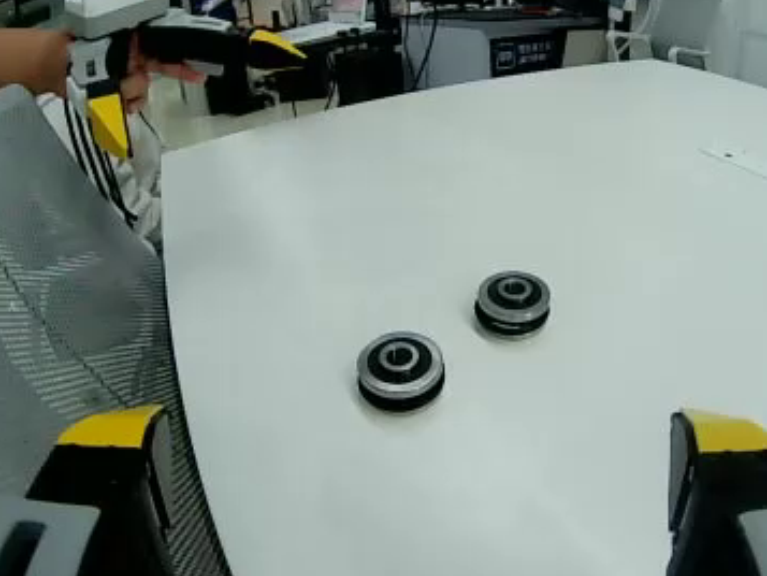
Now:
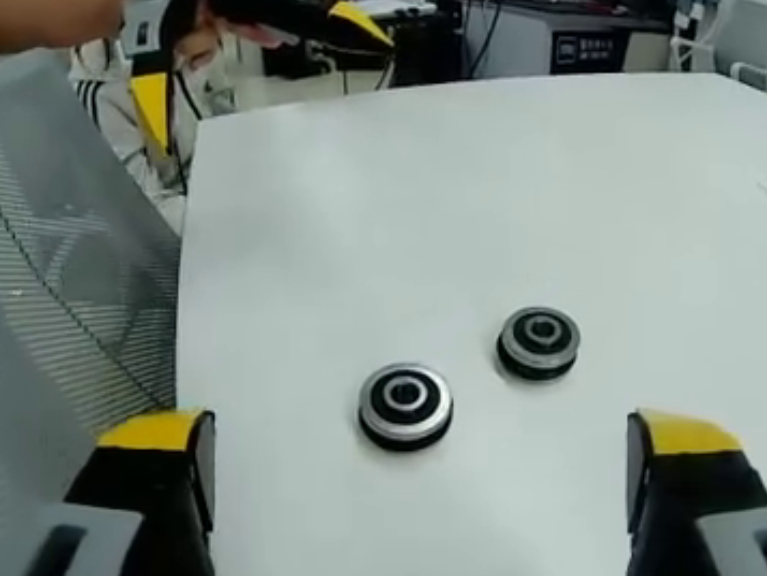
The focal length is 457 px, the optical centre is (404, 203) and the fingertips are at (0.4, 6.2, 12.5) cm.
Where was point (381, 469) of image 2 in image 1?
[382, 429]
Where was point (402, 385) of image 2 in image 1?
[396, 350]
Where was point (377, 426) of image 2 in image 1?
[375, 388]
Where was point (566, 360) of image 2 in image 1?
[539, 313]
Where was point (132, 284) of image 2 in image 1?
[120, 304]
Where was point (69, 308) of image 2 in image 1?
[64, 329]
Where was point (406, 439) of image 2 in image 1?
[403, 398]
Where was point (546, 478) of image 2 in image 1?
[538, 419]
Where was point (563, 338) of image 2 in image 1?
[534, 294]
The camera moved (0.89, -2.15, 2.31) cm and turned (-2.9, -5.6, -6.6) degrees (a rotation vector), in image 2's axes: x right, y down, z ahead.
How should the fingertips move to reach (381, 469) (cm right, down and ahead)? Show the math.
Same point in image 1: (382, 429)
Lens distortion: too large to triangulate
Estimated depth ≈ 17.6 cm
Right of the camera ≈ -1.0 cm
Down from the camera ≈ 11.7 cm
From the fingertips = (right, down, depth) − fingertips = (-1.0, 11.7, 17.6) − (0.4, 6.2, 12.5) = (-1.4, 5.5, 5.1) cm
Would closing now pinch that exact spot? no
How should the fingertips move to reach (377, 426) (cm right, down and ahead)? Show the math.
Same point in image 1: (375, 388)
Lens distortion: too large to triangulate
Estimated depth ≈ 17.9 cm
Right of the camera ≈ -1.2 cm
Down from the camera ≈ 9.6 cm
From the fingertips = (right, down, depth) − fingertips = (-1.2, 9.6, 17.9) − (0.4, 6.2, 12.5) = (-1.6, 3.4, 5.4) cm
Would closing now pinch that exact spot? no
